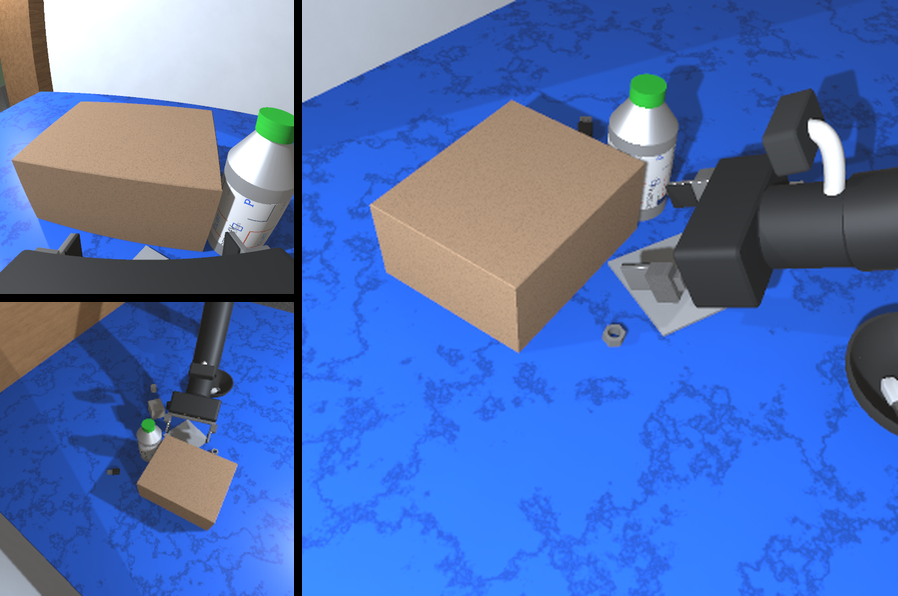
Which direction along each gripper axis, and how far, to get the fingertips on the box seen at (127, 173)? Left 0.018 meters / up 0.049 meters / forward 0.023 meters.
